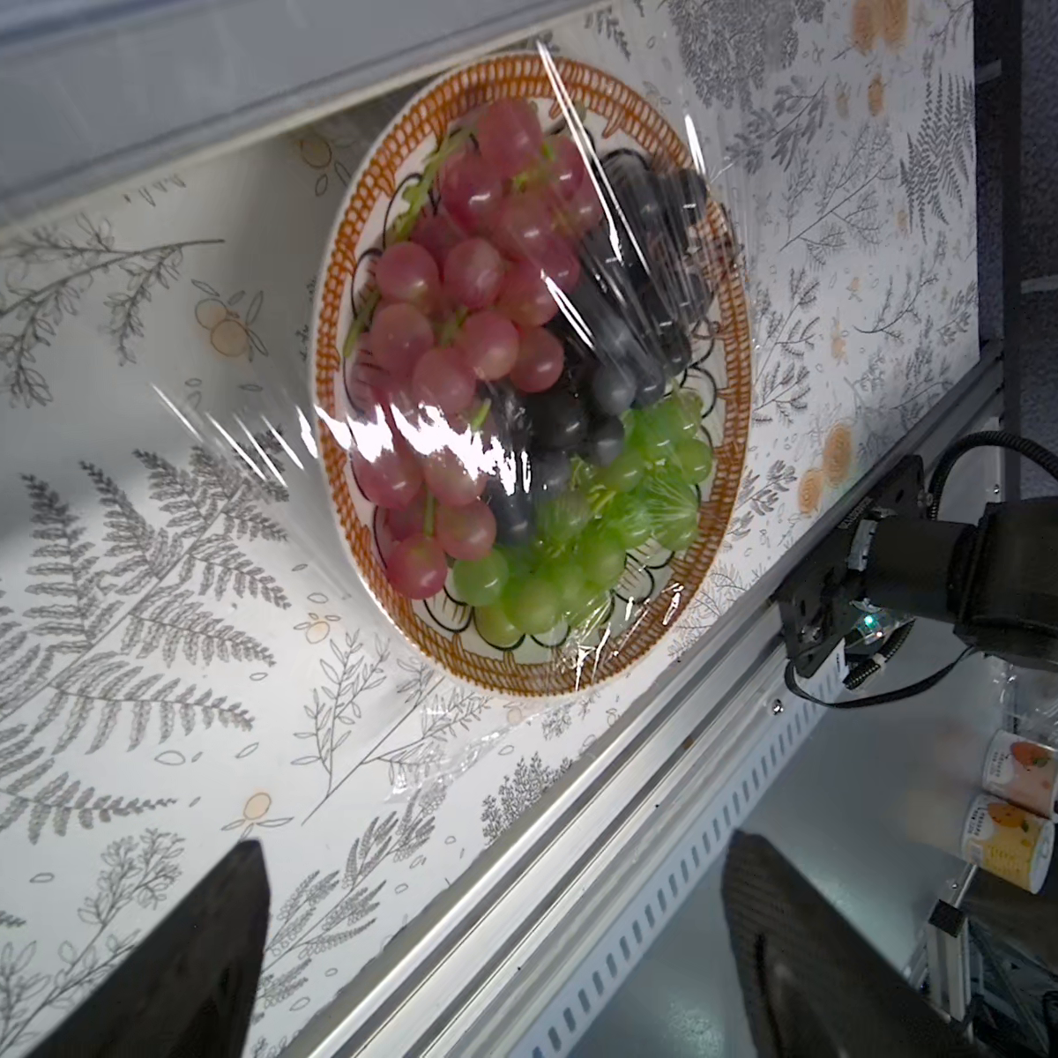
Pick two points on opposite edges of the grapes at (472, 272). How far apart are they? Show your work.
Actual size ≈ 1.9 cm
Edges: (461, 305), (484, 240)
Apparent size = √((484 - 461)² + (305 - 240)²) = 69 px
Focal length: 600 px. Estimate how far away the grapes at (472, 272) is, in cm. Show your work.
Distance from the camera = focal length · actual size / apparent size = 600 · 1.9 / 69 = 16.5 cm
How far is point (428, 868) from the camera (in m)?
0.24
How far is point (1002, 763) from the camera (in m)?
0.69
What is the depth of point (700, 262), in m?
0.24
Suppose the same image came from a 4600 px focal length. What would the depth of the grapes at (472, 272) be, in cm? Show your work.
Distance from the camera = focal length · actual size / apparent size = 4600 · 1.9 / 69 = 126.7 cm
